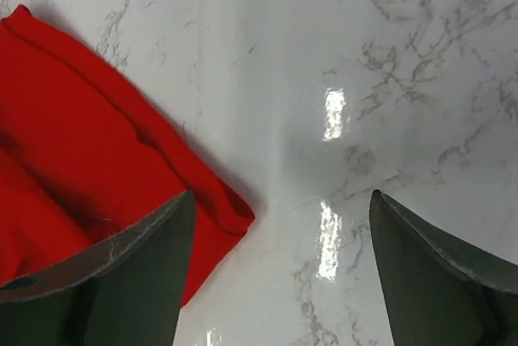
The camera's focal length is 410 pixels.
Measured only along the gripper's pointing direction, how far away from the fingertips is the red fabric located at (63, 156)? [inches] 2.7 inches
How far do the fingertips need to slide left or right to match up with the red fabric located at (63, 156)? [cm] 12.5 centimetres to the left
